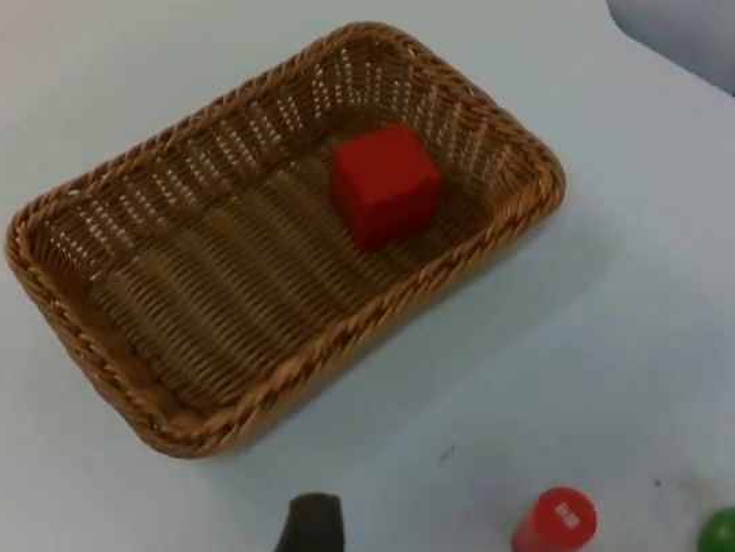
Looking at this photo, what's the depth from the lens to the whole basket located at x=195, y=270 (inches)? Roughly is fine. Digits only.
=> 21
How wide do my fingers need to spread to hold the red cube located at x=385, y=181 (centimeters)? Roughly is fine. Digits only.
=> 7
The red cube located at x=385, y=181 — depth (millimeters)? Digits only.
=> 495
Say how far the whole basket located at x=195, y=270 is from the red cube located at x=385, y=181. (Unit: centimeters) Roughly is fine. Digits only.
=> 13
